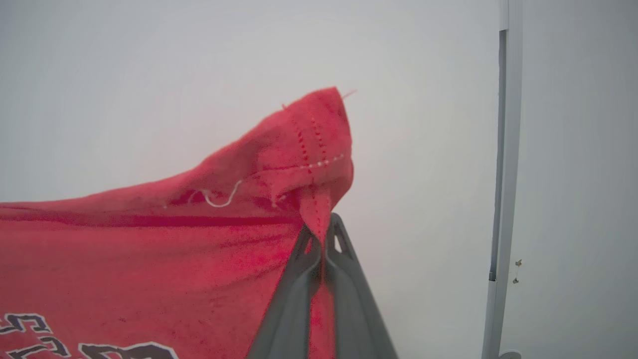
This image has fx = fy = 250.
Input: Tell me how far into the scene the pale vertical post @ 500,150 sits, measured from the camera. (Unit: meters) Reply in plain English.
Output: The pale vertical post @ 500,150 is at a depth of 0.334 metres.
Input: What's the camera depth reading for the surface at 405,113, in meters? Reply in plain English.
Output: The depth of the surface at 405,113 is 0.315 metres.
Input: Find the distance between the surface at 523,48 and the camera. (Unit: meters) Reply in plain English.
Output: The range from the camera to the surface at 523,48 is 0.318 metres.
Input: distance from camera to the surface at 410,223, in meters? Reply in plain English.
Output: The distance from the camera to the surface at 410,223 is 0.358 metres.
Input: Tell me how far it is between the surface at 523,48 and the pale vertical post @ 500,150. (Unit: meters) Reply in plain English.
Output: A straight line from the surface at 523,48 to the pale vertical post @ 500,150 would be 0.137 metres long.
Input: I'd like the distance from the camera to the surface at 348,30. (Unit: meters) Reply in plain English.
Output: The surface at 348,30 lies at roughly 0.313 metres from the camera.
